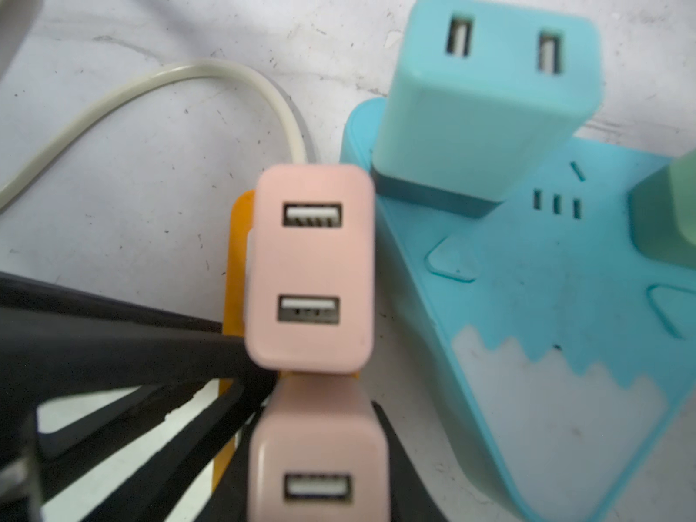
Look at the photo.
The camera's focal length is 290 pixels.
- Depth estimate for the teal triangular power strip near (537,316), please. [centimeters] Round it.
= 9
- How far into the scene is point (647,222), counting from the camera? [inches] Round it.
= 4
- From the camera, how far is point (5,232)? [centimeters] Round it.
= 13
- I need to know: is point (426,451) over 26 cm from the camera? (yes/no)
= no
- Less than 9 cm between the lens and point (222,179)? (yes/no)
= no
